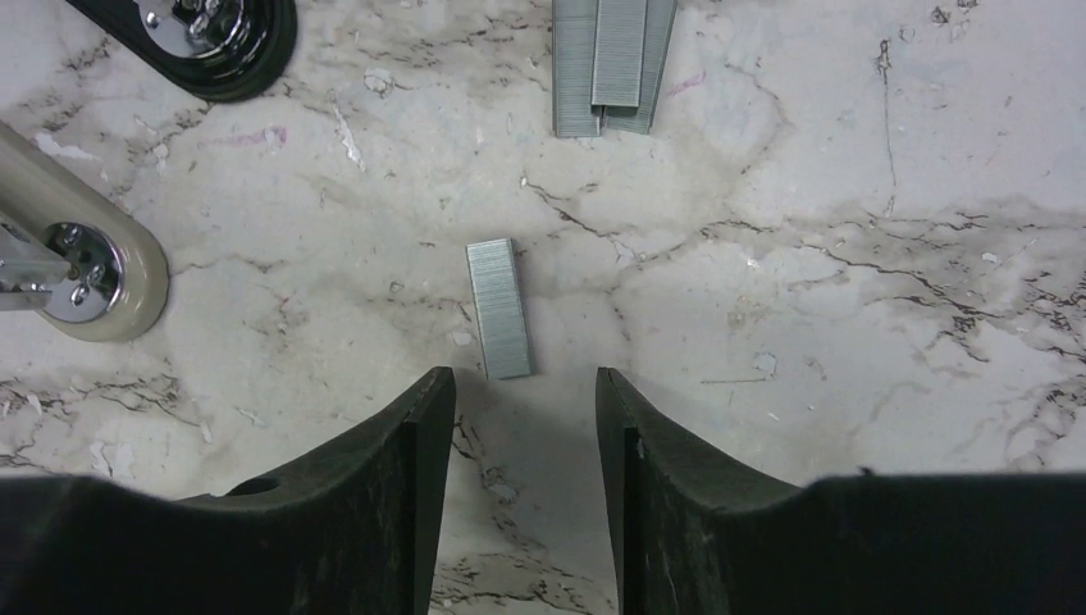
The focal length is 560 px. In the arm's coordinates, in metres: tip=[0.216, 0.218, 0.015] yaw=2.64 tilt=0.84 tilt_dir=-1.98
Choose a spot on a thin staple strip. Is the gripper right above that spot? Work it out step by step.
Thin staple strip: at (624, 82)
Going straight down, the gripper lands at: (526, 380)
Offset right in the image: about 0.026 m
Offset up in the image: about 0.076 m
Image right, in the arm's axes = (cos(yaw), sin(yaw)) = (cos(2.64), sin(2.64)) = (-0.877, 0.481)
Image up, in the arm's axes = (-sin(yaw), cos(yaw)) = (-0.481, -0.877)
Move = offset right * image right + offset up * image up = 0.026 * (-0.877, 0.481) + 0.076 * (-0.481, -0.877) = (-0.059, -0.054) m
Target = tip + move = (0.216, 0.218) + (-0.059, -0.054) = (0.157, 0.164) m
Distance to move = sqrt((-0.059)^2 + (-0.054)^2) = 0.080 m
Lined up (within 0.02 m)? 0.080 >= 0.02, so no
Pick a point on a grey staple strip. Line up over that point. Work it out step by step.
Grey staple strip: at (492, 268)
Going straight down, the gripper lands at: (526, 380)
Offset right in the image: about -0.009 m
Offset up in the image: about 0.031 m
Image right, in the arm's axes = (cos(yaw), sin(yaw)) = (cos(2.64), sin(2.64)) = (-0.877, 0.481)
Image up, in the arm's axes = (-sin(yaw), cos(yaw)) = (-0.481, -0.877)
Move = offset right * image right + offset up * image up = -0.009 * (-0.877, 0.481) + 0.031 * (-0.481, -0.877) = (-0.007, -0.032) m
Target = tip + move = (0.216, 0.218) + (-0.007, -0.032) = (0.209, 0.186) m
Distance to move = sqrt((-0.007)^2 + (-0.032)^2) = 0.033 m
Already lined up (within 0.02 m)? 0.033 >= 0.02, so no
